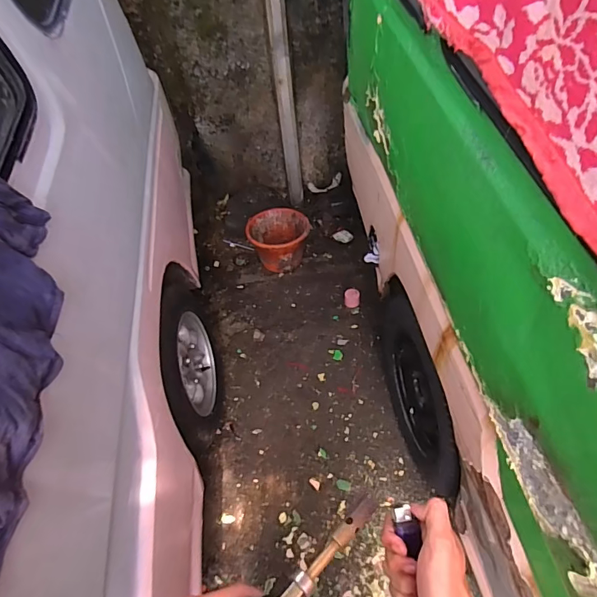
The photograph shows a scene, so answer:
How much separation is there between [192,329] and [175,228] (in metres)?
0.33

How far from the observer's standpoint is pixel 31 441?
0.51 metres

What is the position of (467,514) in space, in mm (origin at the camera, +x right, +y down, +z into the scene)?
(364, 465, 914)

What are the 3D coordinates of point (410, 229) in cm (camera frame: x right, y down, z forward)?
(24.1, -14.8, 91.0)

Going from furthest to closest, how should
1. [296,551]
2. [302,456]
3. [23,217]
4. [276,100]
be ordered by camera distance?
[276,100] > [302,456] > [296,551] > [23,217]

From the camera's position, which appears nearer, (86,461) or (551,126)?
(551,126)

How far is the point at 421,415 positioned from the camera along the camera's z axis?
1.28 metres

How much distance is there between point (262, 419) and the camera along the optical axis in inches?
58.92

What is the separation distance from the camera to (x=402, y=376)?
1364 millimetres

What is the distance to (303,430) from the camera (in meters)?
1.46

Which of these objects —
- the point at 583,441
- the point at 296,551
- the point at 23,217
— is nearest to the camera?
the point at 583,441

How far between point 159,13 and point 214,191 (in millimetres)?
779

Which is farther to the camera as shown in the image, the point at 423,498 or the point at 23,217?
the point at 423,498

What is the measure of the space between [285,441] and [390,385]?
1.334 feet

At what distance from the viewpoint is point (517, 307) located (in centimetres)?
56.1

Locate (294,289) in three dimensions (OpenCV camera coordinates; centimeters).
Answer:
(-1.6, -3.8, 185.9)

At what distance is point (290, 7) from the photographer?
156.5 cm

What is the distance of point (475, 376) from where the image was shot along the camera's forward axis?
0.72m

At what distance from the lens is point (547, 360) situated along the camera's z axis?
0.51 m

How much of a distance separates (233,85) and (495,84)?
4.805 ft

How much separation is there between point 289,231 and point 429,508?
1674 mm

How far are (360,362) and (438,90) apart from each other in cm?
107.8
